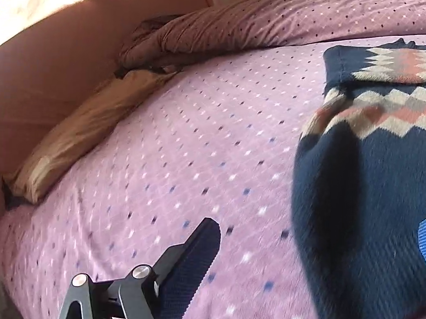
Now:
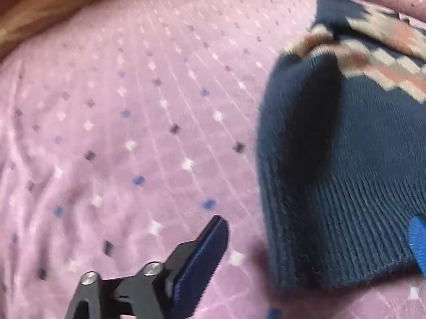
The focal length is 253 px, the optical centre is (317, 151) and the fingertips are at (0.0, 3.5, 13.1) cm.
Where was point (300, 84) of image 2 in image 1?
[321, 165]
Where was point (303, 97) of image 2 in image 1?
[325, 177]
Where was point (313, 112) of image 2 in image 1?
[336, 188]
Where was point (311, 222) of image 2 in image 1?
[348, 284]
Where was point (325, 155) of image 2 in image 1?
[354, 224]
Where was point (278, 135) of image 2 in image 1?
[309, 220]
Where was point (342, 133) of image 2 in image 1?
[366, 197]
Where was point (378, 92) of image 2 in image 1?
[394, 142]
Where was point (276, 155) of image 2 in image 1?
[309, 238]
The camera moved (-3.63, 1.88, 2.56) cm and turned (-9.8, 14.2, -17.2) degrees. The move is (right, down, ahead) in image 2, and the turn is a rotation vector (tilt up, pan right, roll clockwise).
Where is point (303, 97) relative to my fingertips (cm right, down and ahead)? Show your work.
Same point in image 1: (325, 177)
Lens distortion: small
Corrected for the turn = (325, 177) rotated by (9.8, -14.2, 17.2) degrees = (261, 126)
Parallax in x = 261 − 303 = -42 px
Pixels from centre = 261 − 317 = -56 px
Depth = (focal length × move right − pixels from centre × move ahead) ÷ parallax = (253 × (-3.63) − (-56) × 2.56) ÷ (-42) = (-918.39 − (-143.36)) ÷ (-42) = -775.03 ÷ (-42) = 18.5 cm
Right of the camera = (x − centre x) × depth ÷ focal length = (303 − 317) × 18.5 ÷ 253 = -1.0 cm
Down from the camera = (y − centre y) × depth ÷ focal length = (97 − 151) × 18.5 ÷ 253 = -3.9 cm
Offset = (right, down, depth) − fingertips = (-1.0, -3.9, 18.5) − (0.0, 3.5, 13.1) = (-1.0, -7.4, 5.4) cm
If I closed now, would that point be between the fingertips? no
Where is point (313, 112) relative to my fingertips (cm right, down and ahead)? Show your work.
Same point in image 1: (336, 188)
Lens distortion: small
Corrected for the turn = (336, 188) rotated by (9.8, -14.2, 17.2) degrees = (268, 140)
Parallax in x = 268 − 313 = -45 px
Pixels from centre = 268 − 317 = -49 px
Depth = (focal length × move right − pixels from centre × move ahead) ÷ parallax = (253 × (-3.63) − (-49) × 2.56) ÷ (-45) = (-918.39 − (-125.44)) ÷ (-45) = -792.95 ÷ (-45) = 17.6 cm
Right of the camera = (x − centre x) × depth ÷ focal length = (313 − 317) × 17.6 ÷ 253 = -0.3 cm
Down from the camera = (y − centre y) × depth ÷ focal length = (112 − 151) × 17.6 ÷ 253 = -2.7 cm
Offset = (right, down, depth) − fingertips = (-0.3, -2.7, 17.6) − (0.0, 3.5, 13.1) = (-0.3, -6.2, 4.5) cm
If I closed now, would that point be between the fingertips? no
